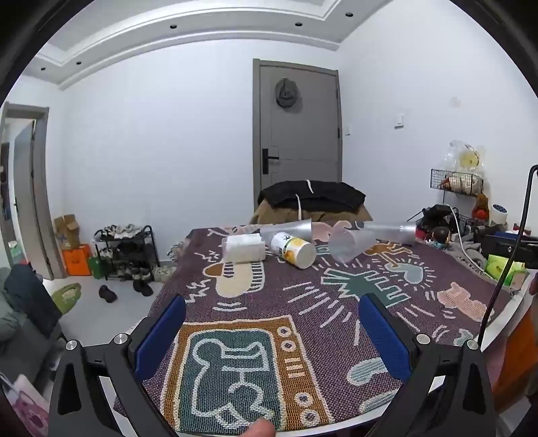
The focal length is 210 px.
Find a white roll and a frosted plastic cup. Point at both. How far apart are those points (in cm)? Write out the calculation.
White roll: at (247, 248), depth ≈ 49.3 cm
Frosted plastic cup: at (346, 243), depth ≈ 48.5 cm
Difference across the image ≈ 24.1 cm
Depth difference = 49.3 - 48.5 = 0.8 cm
Straight-line distance = √(difference across the image² + depth difference²) = √(24.1² + 0.8²) = 24.1 cm
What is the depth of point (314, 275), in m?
0.45
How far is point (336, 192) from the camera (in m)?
0.91
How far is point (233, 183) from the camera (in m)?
1.83
